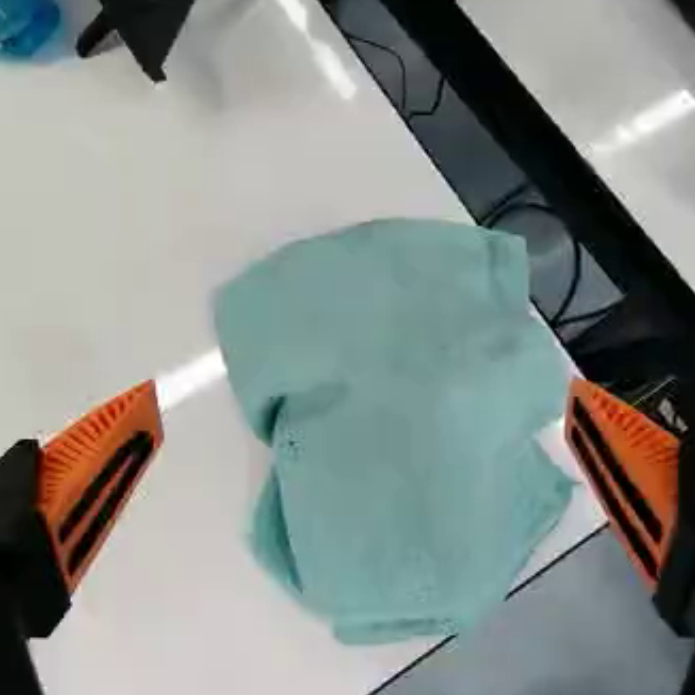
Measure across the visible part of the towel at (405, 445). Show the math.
True span: about 23.0 cm
Edge pixels: (370, 224), (436, 633)
Span in the image = sqrt((436 - 370)^2 + (633 - 224)^2) = 414 px
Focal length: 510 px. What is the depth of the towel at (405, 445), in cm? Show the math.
Depth = focal length * true span / span in the image = 510 * 23.0 / 414 = 28.3 cm
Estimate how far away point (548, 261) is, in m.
1.080
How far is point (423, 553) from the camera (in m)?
0.278
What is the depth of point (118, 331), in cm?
32.3
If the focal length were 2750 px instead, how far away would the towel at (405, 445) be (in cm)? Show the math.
Depth = focal length * true span / span in the image = 2750 * 23.0 / 414 = 152.8 cm
